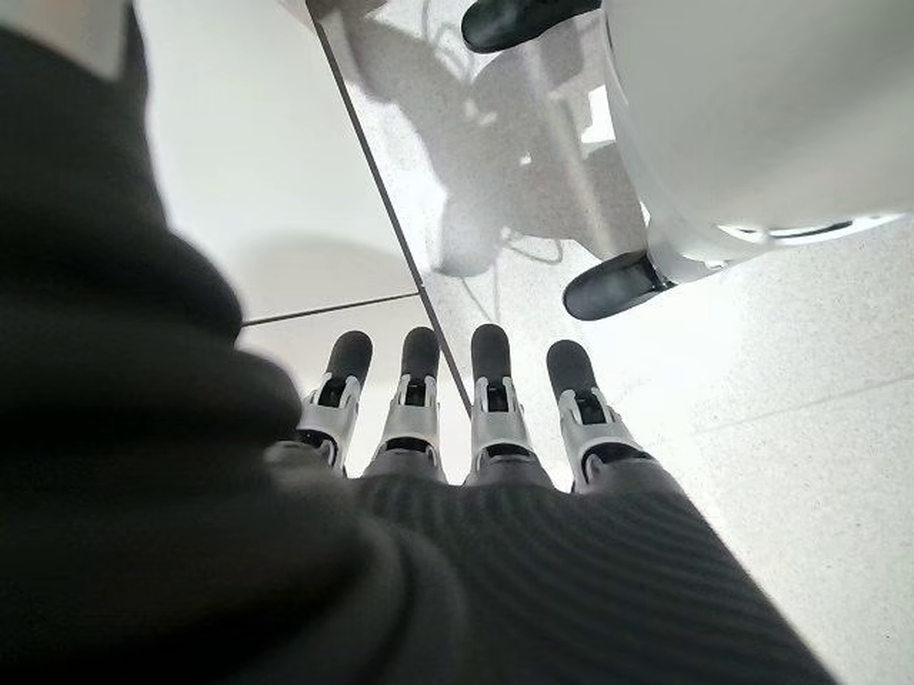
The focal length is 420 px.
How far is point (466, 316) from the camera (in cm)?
59.8
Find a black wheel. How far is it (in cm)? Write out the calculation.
Position in the image: (623, 281)
Opposite edges: (604, 263), (625, 311)
Span in pixels = sqrt((625 - 604)^2 + (311 - 263)^2) = 52 px
Real span ≈ 6.3 cm
Depth = focal length * real span / span in pixels = 420 * 6.3 / 52 = 50.9 cm
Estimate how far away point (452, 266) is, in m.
0.595
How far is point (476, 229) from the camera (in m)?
0.580
